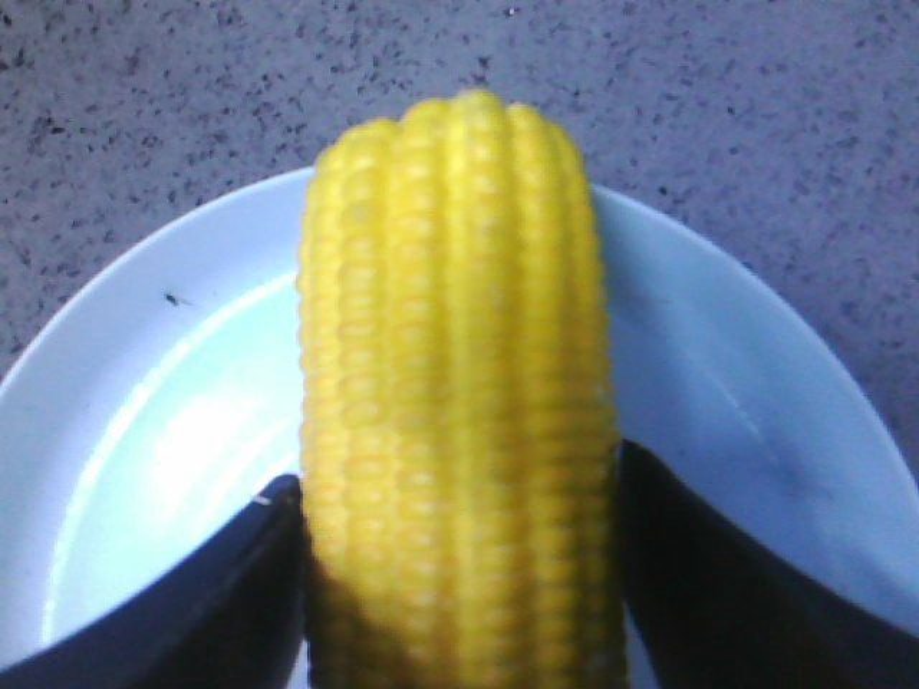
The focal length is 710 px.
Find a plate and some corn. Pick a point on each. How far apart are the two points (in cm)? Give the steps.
Plate: pixel (151, 405), depth ≈ 14.8 cm
Corn: pixel (461, 437), depth ≈ 9.8 cm
Difference across the image ≈ 6.4 cm
Depth difference = 14.8 − 9.8 = 5.0 cm
Straight-line distance = √(difference across the image² + depth difference²) = √(6.4² + 5.0²) = 8.1 cm
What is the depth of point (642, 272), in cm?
13.8
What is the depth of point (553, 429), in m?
0.101
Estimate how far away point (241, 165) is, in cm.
16.3
